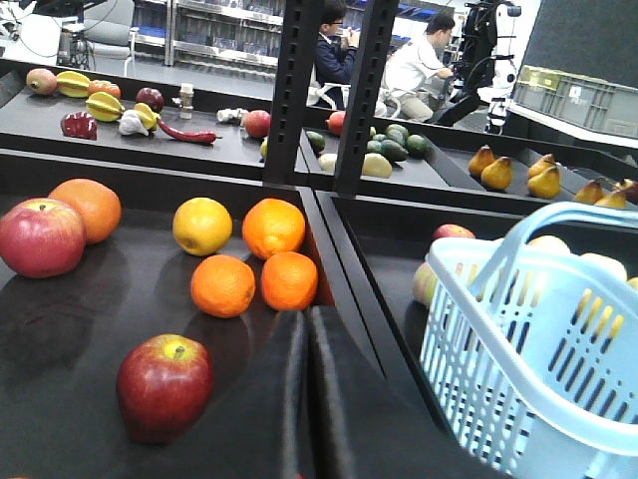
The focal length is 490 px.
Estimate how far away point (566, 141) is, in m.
2.29
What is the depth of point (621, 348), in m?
0.48
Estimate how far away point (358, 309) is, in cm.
54.4
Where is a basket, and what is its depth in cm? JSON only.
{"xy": [536, 413], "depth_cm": 31.9}
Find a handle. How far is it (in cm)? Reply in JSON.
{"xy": [559, 212], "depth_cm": 37.0}
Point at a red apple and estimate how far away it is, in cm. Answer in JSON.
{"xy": [43, 235], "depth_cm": 56.5}
